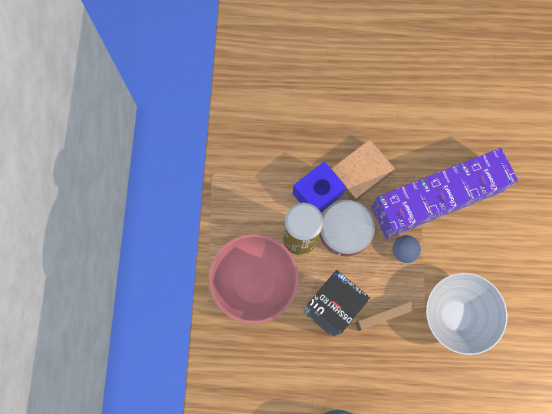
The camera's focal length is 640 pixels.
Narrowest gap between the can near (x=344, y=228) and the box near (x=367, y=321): 10 centimetres
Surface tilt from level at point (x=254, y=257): 33°
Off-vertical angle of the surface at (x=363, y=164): 90°
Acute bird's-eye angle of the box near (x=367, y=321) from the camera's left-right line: 20°
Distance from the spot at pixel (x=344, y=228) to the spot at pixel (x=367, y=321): 15 centimetres
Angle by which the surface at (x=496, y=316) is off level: 59°
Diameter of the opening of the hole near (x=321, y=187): 3 centimetres
